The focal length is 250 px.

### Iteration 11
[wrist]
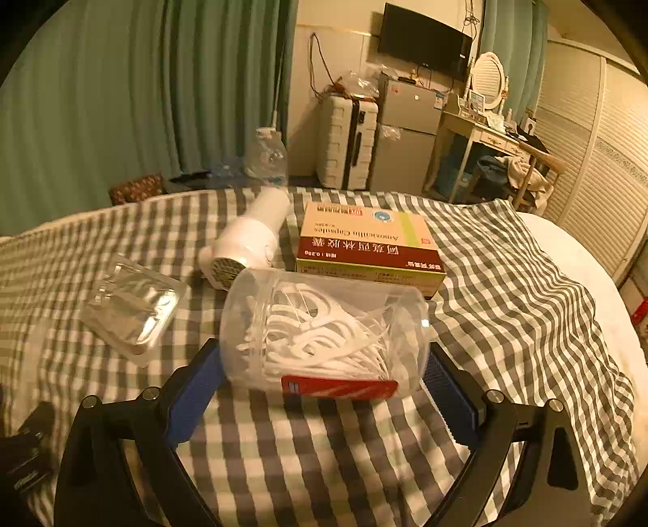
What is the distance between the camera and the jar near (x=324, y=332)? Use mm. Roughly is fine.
Estimated at 100 mm.
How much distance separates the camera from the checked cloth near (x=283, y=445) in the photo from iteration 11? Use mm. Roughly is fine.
103 mm or so.

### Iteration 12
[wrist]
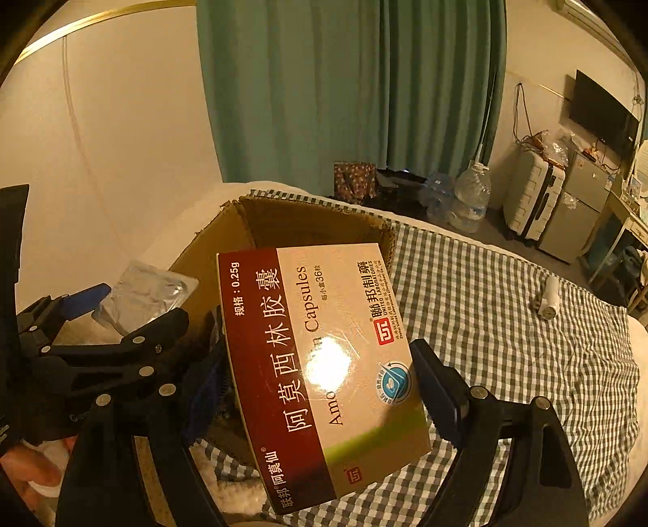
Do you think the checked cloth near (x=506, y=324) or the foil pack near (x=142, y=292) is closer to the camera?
Going with the foil pack.

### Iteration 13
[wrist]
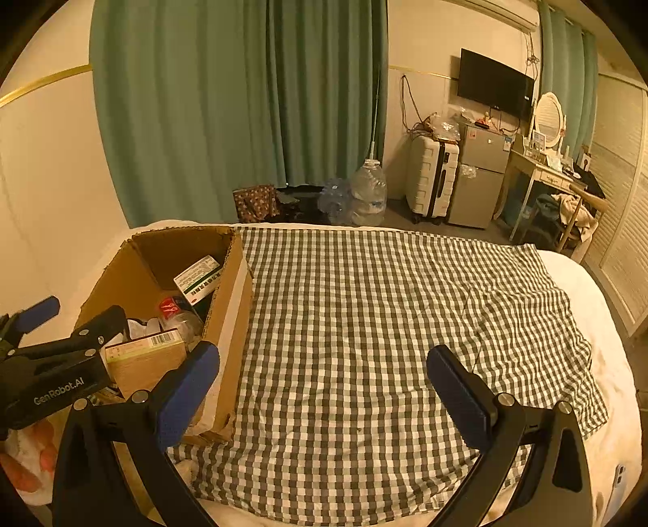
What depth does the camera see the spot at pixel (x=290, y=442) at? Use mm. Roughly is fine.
Estimated at 262 mm.
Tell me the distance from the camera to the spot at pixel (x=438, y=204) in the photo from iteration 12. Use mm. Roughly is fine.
1431 mm, roughly.
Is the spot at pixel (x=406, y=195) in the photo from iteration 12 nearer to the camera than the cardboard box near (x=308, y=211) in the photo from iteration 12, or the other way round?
The cardboard box near (x=308, y=211) in the photo from iteration 12 sits closer.
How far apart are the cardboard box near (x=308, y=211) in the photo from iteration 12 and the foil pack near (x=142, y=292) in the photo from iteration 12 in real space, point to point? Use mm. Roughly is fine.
Approximately 216 mm.
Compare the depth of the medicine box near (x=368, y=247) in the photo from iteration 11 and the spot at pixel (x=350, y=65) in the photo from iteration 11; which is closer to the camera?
That's the medicine box near (x=368, y=247) in the photo from iteration 11.
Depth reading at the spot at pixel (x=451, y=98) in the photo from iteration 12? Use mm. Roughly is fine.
Around 1329 mm.
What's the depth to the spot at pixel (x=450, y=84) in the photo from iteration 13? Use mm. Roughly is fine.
Depth: 1321 mm.
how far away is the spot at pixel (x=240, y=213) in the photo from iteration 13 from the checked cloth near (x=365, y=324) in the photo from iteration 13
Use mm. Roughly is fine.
About 1433 mm.
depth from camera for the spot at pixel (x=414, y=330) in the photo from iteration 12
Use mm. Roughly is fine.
339 mm, roughly.
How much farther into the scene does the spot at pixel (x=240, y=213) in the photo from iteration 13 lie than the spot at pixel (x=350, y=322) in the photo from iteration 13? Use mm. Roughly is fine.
1193 mm.
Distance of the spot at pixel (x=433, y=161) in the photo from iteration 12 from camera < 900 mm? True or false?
false
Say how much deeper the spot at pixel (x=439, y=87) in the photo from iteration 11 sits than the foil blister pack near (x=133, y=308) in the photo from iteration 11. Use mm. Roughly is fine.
1190 mm.
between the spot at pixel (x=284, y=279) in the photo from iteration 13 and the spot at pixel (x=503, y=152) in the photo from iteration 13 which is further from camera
Probably the spot at pixel (x=503, y=152) in the photo from iteration 13.
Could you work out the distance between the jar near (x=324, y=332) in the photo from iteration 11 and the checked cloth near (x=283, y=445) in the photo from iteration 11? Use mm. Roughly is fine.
That's roughly 66 mm.
